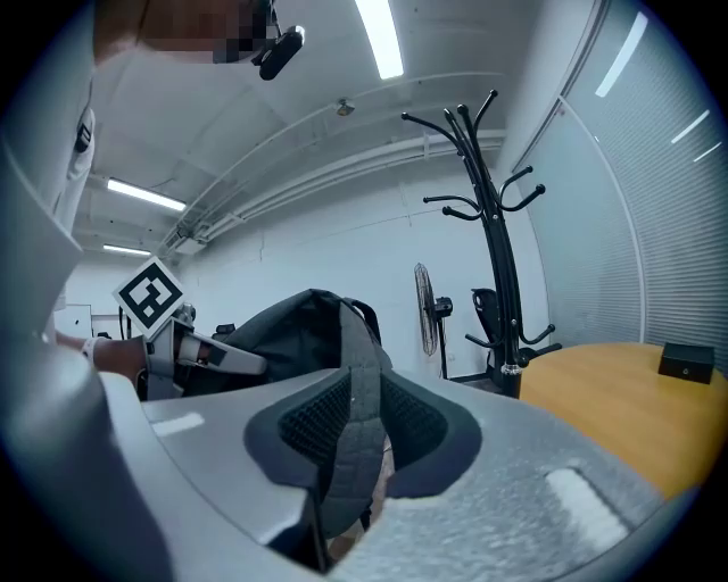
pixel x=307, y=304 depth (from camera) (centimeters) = 30
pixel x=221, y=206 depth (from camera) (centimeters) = 229
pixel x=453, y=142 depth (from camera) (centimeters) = 36
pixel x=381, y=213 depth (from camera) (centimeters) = 204
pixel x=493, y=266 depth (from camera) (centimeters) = 35
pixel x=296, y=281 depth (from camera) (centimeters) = 234
